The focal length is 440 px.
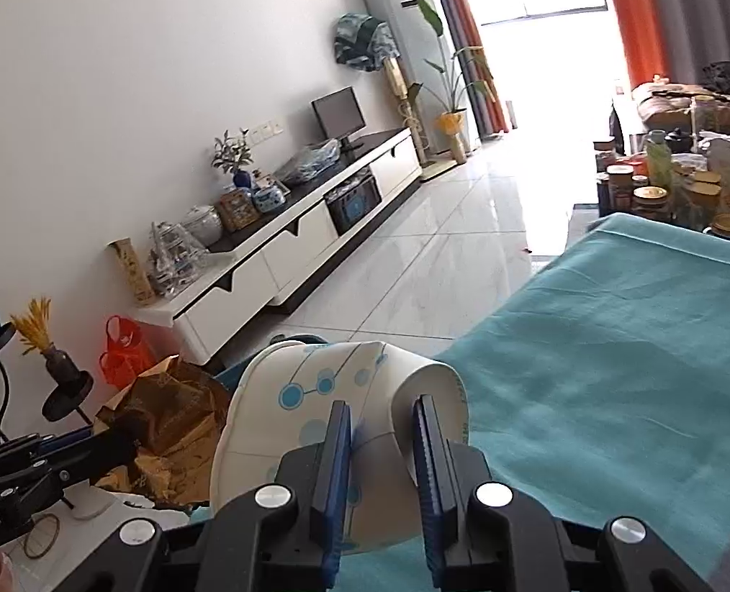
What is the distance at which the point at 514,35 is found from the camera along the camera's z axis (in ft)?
10.757

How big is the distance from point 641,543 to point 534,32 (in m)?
4.167

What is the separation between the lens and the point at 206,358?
5.317 feet

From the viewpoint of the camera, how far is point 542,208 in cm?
216.0

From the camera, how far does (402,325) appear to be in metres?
1.651

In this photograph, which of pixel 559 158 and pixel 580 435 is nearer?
pixel 580 435

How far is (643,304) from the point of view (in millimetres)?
261

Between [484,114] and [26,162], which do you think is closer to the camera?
[26,162]

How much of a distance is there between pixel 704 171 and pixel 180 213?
198.9 centimetres

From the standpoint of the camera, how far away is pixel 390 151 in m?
2.712

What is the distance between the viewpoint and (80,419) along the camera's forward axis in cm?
145.9

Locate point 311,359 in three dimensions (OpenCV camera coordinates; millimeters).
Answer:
(-18, 21, 144)

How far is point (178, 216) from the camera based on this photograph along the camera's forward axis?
1.887 m

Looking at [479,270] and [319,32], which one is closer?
[479,270]

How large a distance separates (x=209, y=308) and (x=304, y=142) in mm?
1385

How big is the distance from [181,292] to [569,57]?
3590mm

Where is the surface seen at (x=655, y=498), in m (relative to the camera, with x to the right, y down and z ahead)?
(0.135, 0.094, 0.157)
